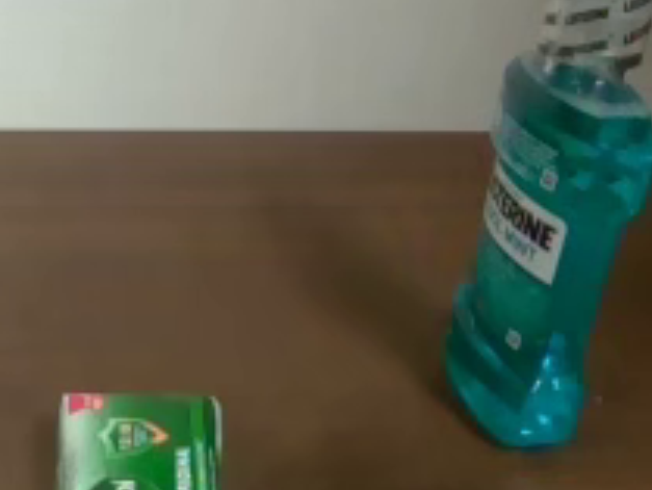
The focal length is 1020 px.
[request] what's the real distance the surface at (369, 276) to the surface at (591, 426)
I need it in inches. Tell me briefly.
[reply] The surface at (369, 276) and the surface at (591, 426) sit about 5.1in from each other.
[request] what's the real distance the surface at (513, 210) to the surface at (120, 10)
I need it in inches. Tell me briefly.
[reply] The surface at (513, 210) and the surface at (120, 10) sit about 12.0in from each other.
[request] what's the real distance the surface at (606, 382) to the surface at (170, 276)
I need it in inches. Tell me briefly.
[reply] The surface at (606, 382) and the surface at (170, 276) sit about 7.7in from each other.
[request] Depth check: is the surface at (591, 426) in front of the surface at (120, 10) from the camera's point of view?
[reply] yes
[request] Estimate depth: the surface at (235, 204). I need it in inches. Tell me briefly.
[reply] The surface at (235, 204) sits 21.6in from the camera.
